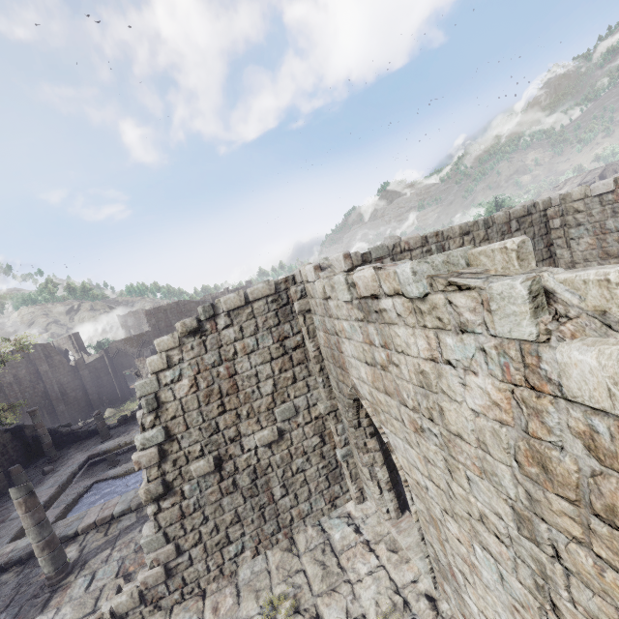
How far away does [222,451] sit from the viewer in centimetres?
816

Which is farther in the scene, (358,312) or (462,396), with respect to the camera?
(358,312)

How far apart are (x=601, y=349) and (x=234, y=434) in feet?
26.3

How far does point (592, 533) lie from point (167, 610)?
9.79m

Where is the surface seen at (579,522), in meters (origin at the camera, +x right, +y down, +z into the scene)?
(2.05, 1.62, 2.35)

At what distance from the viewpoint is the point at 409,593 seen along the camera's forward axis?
6309mm

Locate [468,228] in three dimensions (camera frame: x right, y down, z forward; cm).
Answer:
(509, -258, 991)

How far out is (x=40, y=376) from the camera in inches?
1633

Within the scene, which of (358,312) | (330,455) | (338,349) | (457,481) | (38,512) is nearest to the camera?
(457,481)

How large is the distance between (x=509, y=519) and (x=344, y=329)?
3635mm

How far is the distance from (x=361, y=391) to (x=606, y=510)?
168 inches

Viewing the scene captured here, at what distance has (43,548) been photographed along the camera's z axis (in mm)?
9633

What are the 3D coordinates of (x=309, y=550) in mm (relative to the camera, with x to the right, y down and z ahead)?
(13, 6244, 8008)

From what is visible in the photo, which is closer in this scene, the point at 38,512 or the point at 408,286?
the point at 408,286

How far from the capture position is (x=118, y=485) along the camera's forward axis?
1560cm

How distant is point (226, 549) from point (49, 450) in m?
21.1

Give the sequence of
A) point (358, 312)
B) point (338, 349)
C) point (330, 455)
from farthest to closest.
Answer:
point (330, 455) > point (338, 349) > point (358, 312)

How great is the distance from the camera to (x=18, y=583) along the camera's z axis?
1032 centimetres

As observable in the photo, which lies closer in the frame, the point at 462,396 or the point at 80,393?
the point at 462,396

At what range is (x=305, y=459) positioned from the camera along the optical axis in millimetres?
8758

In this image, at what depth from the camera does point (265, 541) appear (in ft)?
27.8

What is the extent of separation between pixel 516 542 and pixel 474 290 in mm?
2712

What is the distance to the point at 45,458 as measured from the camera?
2264cm
